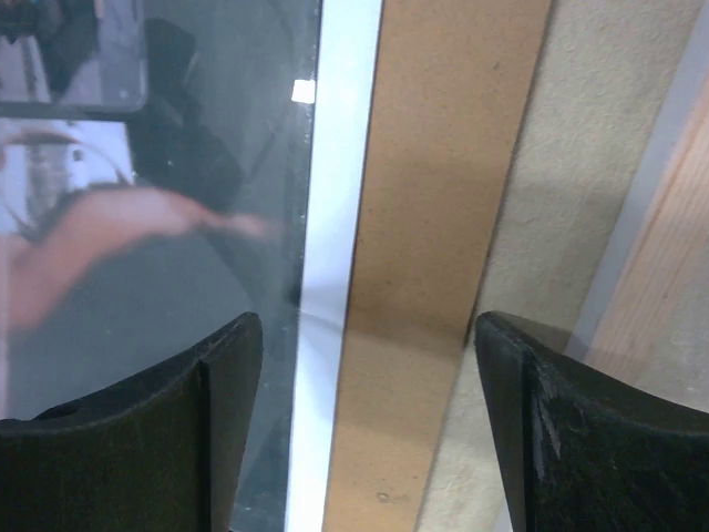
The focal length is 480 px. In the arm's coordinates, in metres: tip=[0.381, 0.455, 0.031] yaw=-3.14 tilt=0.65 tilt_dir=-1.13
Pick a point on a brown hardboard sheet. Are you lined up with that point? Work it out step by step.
Brown hardboard sheet: pixel (459, 44)
Where the gripper would land if it went straight down: (378, 313)
Gap right in the image ≈ 0.023 m
Gap up in the image ≈ 0.078 m
Image right, in the arm's axes = (cos(yaw), sin(yaw)) = (cos(-3.14), sin(-3.14)) = (-1.000, -0.002)
Image up, in the arm's axes = (-sin(yaw), cos(yaw)) = (0.002, -1.000)
Move = gap right · image right + gap up · image up = 0.023 · (-1.000, -0.002) + 0.078 · (0.002, -1.000) = (-0.023, -0.078) m
Target = tip + move = (0.381, 0.455) + (-0.023, -0.078) = (0.358, 0.377) m
Length of the move = √((-0.023)² + (-0.078)²) = 0.081 m
Lined up (within 0.02 m)? 0.081 ≥ 0.02, so no
